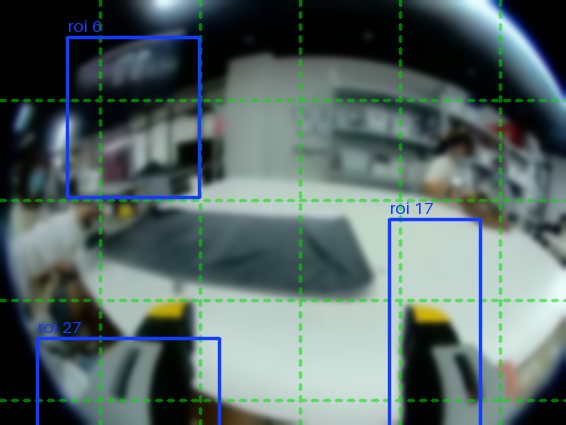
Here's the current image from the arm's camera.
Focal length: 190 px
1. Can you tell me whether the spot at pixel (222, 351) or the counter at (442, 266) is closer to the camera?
The spot at pixel (222, 351).
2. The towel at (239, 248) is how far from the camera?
41.5 centimeters.
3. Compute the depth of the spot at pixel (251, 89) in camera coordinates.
234.8 centimeters.
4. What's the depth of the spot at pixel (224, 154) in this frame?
275.6 centimeters.
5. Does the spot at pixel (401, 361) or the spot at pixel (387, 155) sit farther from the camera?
The spot at pixel (387, 155).
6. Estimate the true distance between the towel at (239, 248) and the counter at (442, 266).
50.9 centimeters.
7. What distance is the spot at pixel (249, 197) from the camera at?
83.2 centimeters.
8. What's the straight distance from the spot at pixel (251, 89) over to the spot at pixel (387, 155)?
235.2 centimeters.
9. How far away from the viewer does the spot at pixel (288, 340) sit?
21.1 centimeters.
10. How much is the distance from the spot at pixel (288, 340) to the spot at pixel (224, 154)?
304.4 centimeters.
